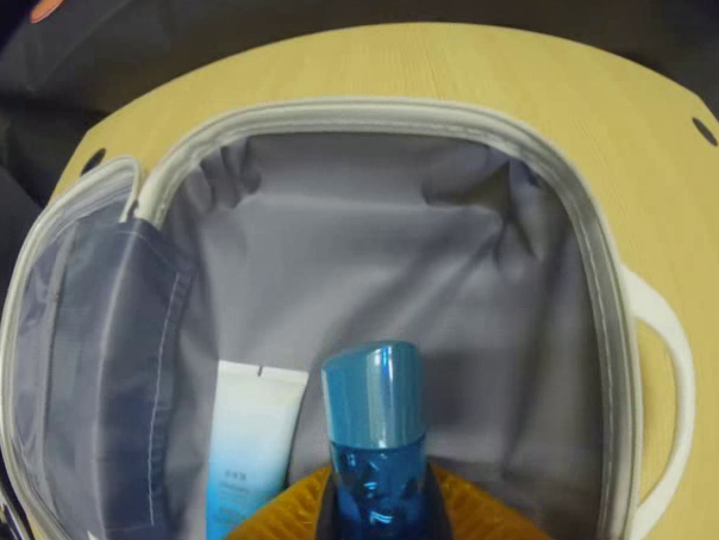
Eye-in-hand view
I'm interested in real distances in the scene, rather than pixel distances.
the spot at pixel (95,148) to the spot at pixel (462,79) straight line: 377 mm
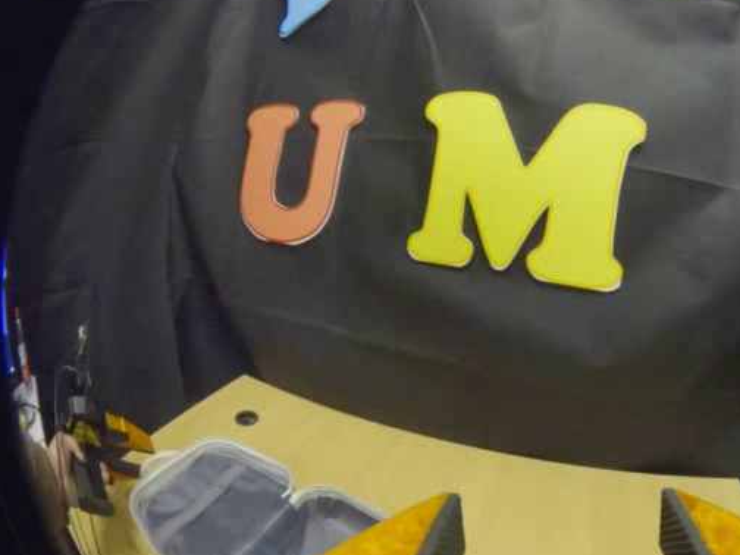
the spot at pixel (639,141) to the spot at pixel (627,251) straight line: 194 mm
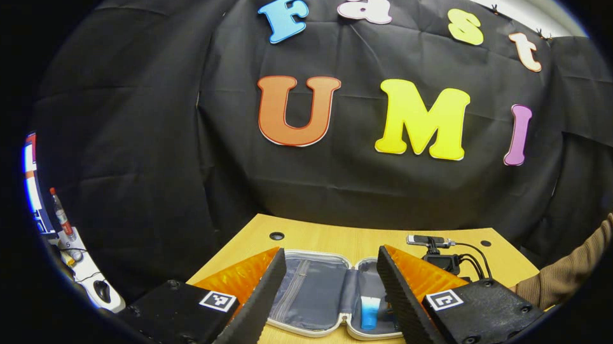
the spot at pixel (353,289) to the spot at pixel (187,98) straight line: 858 mm
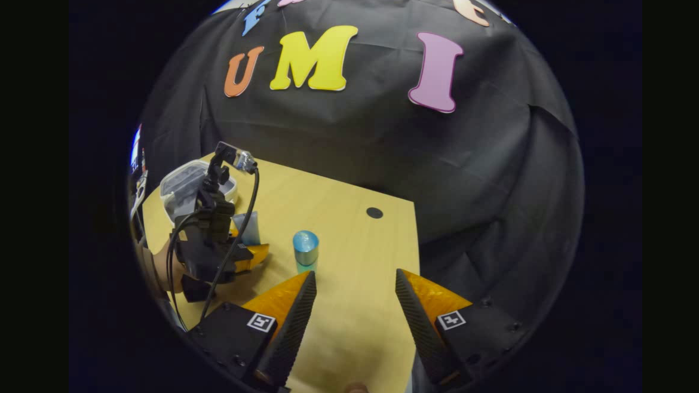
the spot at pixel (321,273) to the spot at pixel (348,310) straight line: 110 mm
